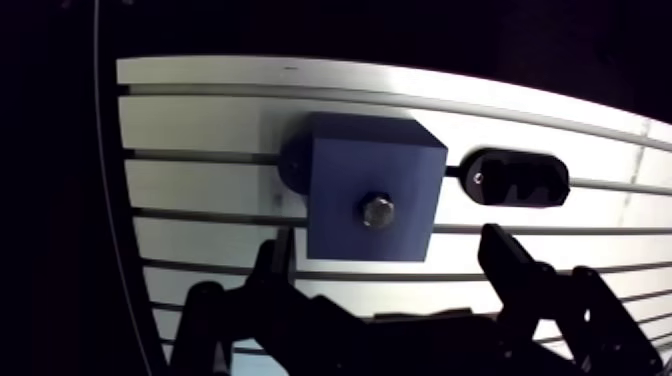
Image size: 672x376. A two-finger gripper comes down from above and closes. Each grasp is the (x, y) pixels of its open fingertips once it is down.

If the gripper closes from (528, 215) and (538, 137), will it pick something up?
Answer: Yes

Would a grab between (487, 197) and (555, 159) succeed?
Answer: No

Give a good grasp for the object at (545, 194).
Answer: [[519, 138], [524, 214]]

